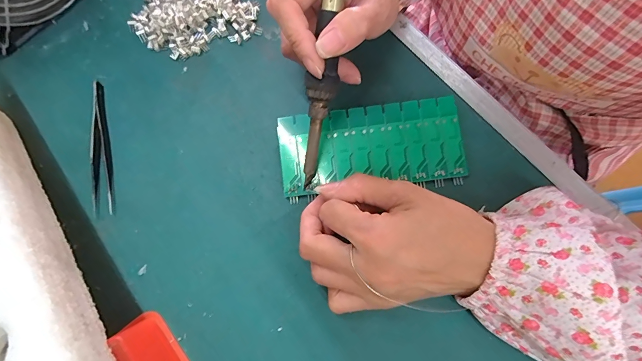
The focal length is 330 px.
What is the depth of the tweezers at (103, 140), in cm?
27.2
